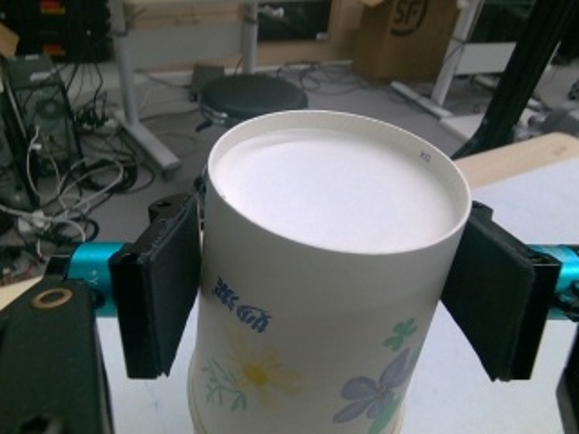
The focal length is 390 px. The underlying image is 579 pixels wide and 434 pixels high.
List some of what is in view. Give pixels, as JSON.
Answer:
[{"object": "top cup", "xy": [322, 272]}]

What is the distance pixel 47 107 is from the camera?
1.267 metres

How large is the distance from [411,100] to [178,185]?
152.8 cm

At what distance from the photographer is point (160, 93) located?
6.812ft

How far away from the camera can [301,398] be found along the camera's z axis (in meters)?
0.090

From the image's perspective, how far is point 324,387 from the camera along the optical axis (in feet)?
0.288

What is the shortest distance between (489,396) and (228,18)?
1.861 metres

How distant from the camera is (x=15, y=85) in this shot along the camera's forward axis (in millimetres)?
1204

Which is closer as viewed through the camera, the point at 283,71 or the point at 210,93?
the point at 210,93

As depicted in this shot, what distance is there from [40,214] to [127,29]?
2.461 feet

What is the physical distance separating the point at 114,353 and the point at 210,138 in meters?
1.595

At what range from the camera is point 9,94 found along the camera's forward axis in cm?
118.5

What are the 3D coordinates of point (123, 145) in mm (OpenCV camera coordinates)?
(-695, -300, 1627)

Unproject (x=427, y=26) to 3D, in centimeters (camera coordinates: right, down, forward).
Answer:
(83.4, -115.2, 237.5)

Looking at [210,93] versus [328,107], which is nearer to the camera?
[210,93]

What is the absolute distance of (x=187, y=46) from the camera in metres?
1.659

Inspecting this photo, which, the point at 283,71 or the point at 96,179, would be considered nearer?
the point at 96,179

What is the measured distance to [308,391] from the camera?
8.9cm
